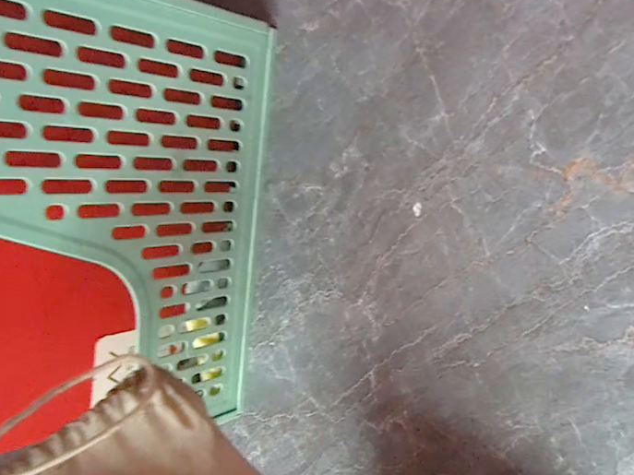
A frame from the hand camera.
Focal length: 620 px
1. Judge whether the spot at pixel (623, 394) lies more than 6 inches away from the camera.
yes
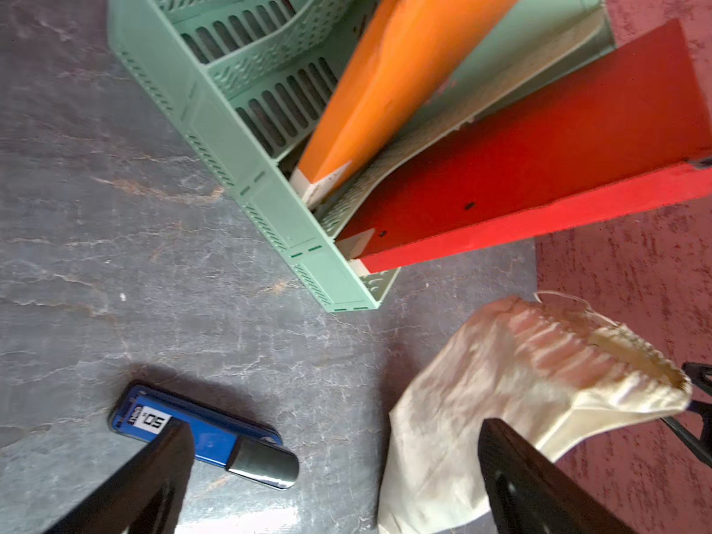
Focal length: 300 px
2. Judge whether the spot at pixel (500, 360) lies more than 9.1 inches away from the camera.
yes
